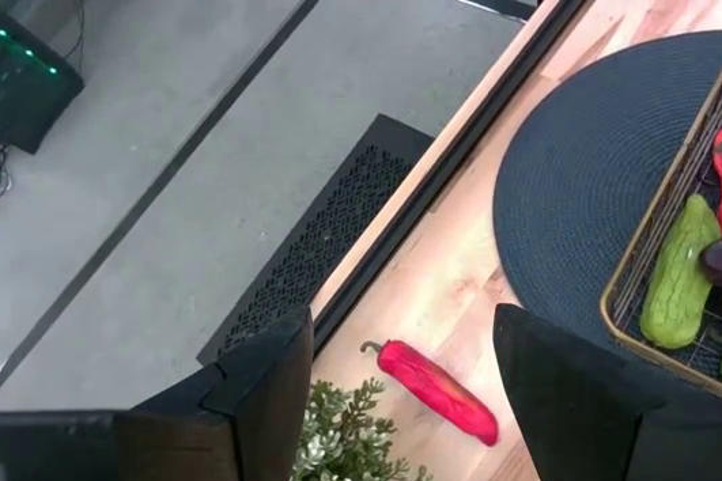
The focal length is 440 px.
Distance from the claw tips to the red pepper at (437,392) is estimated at 30 centimetres.
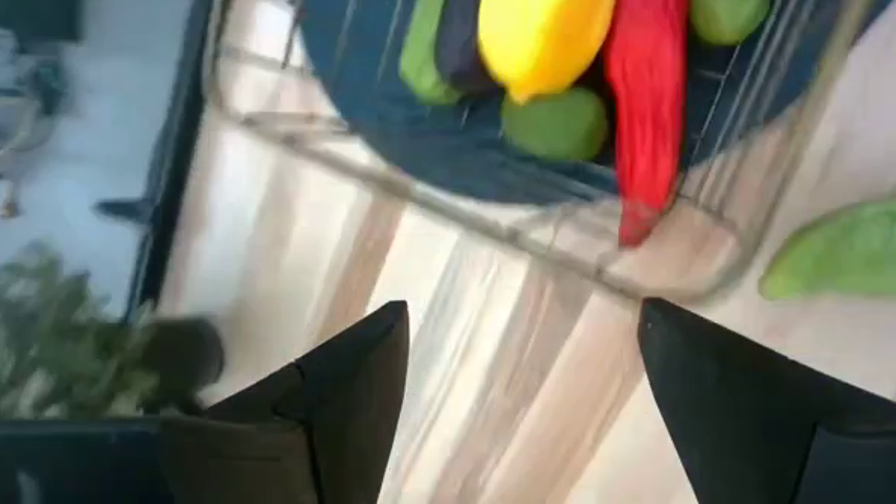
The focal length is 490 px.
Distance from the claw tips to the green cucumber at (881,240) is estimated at 15 centimetres.
